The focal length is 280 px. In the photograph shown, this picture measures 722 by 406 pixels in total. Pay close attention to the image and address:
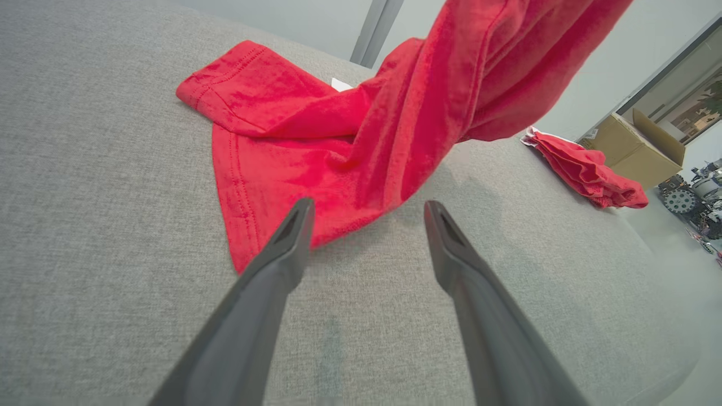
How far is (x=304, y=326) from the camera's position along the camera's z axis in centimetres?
14.3

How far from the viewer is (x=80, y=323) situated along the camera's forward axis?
0.107 metres

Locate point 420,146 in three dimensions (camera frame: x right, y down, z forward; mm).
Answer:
(39, -31, 177)

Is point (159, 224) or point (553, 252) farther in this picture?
point (553, 252)

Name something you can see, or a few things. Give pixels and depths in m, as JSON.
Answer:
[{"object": "cardboard box", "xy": [632, 146], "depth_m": 0.916}]

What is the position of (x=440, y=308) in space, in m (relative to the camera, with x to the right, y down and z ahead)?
(0.053, 0.075, 0.181)

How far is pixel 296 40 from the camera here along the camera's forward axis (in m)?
0.607

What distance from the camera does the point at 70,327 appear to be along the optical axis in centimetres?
10.5

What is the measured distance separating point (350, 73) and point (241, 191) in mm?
241

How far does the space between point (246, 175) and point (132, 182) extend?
0.059 m

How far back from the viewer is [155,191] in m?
0.149

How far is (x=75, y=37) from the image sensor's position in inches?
7.18

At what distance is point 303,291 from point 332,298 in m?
0.017

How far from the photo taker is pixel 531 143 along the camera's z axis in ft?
1.430

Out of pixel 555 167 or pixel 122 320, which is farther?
pixel 555 167

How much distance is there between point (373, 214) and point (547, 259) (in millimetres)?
198

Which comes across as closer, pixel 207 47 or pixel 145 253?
pixel 145 253

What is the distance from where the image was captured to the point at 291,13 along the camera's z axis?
0.562 m
